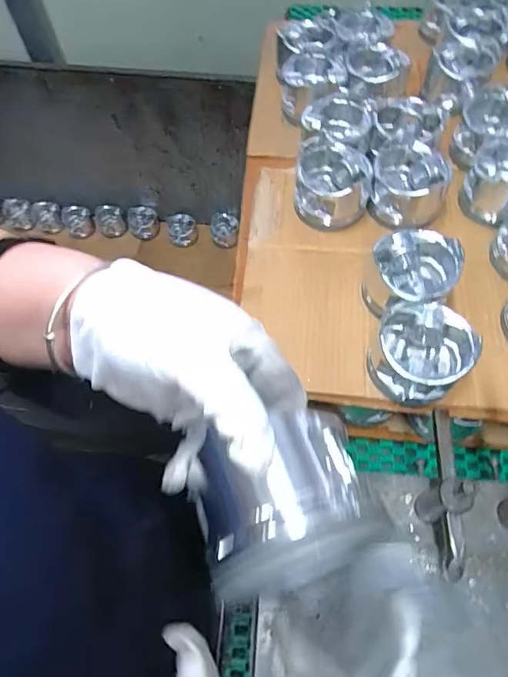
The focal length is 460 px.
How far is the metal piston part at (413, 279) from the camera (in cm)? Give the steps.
Edge pixels: (364, 274), (461, 273)
Real size: about 10.1 cm
Size in the image = sqrt((461 - 364)^2 + (274 - 273)^2) = 97 px
Depth = focal length * real size / size in the image = 460 * 10.1 / 97 = 47.9 cm
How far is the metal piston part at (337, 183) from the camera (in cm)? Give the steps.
Edge pixels: (326, 138), (326, 231)
Real size: about 10.8 cm
Size in the image = 231 - 138 = 93 px
Depth = focal length * real size / size in the image = 460 * 10.8 / 93 = 53.4 cm
